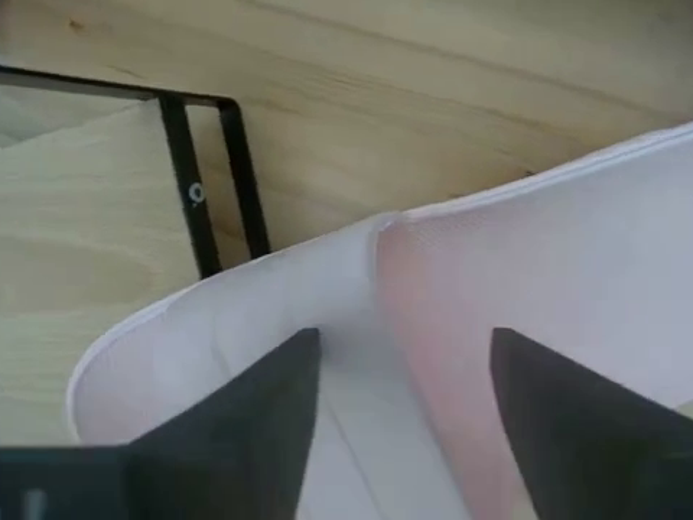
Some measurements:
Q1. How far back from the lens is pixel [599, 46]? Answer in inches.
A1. 6.0 inches, roughly.

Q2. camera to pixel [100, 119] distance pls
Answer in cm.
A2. 17.2 centimeters from the camera.

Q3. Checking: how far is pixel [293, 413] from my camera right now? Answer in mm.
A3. 80 millimeters, roughly.

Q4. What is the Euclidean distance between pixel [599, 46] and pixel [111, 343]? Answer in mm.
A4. Best guess: 184 millimeters.

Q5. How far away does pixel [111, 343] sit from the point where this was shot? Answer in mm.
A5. Maybe 146 millimeters.

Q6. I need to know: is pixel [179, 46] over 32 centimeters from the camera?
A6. No.

